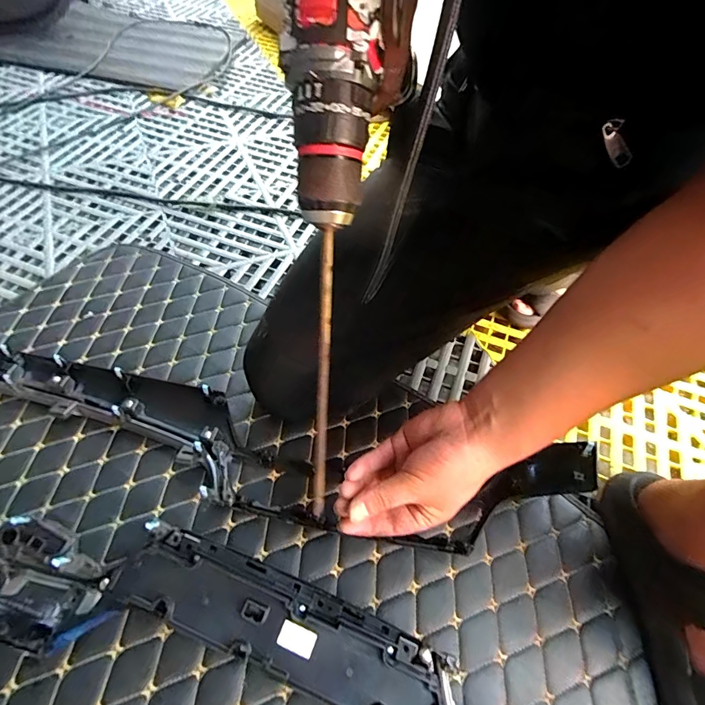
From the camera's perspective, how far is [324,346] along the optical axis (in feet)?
0.960

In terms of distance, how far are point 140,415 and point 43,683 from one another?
10.70 inches

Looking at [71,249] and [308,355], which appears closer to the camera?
[308,355]

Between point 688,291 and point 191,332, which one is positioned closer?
point 688,291

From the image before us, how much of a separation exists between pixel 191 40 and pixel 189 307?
114.2cm

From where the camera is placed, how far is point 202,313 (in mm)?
646

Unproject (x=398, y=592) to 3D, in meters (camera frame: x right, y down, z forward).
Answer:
(0.049, 0.255, 0.437)

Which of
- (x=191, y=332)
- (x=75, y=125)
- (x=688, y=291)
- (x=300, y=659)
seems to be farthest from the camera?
(x=75, y=125)

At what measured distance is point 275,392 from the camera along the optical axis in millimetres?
457

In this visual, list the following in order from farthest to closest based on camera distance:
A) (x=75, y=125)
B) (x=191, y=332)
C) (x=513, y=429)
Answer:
1. (x=75, y=125)
2. (x=191, y=332)
3. (x=513, y=429)

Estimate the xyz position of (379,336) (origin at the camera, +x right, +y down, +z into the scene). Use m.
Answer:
(0.027, -0.016, 0.417)

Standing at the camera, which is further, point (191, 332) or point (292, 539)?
point (191, 332)

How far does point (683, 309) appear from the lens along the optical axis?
0.785 ft

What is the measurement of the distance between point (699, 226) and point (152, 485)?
0.554 metres

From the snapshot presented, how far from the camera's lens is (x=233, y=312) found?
649 mm

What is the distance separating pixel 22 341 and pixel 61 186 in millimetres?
418

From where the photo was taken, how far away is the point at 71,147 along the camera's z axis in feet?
3.019

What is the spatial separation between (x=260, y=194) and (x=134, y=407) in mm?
519

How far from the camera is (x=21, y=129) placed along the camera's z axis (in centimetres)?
95.2

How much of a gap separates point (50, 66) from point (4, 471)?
1.220 metres

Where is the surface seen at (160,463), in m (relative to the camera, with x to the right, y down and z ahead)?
(-0.234, 0.136, 0.504)

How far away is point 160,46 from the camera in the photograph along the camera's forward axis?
124.8 cm

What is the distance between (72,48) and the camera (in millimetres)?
1183
